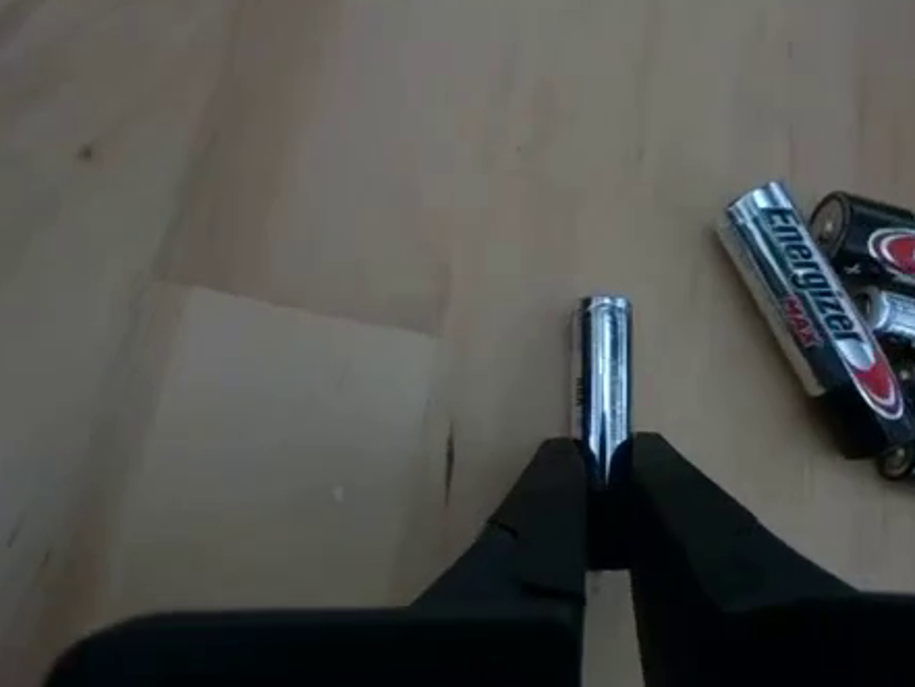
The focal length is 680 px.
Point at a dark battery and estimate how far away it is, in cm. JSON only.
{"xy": [833, 349], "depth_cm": 10.9}
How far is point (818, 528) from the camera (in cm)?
11.0
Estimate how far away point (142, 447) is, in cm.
9.5
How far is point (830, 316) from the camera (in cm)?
10.9
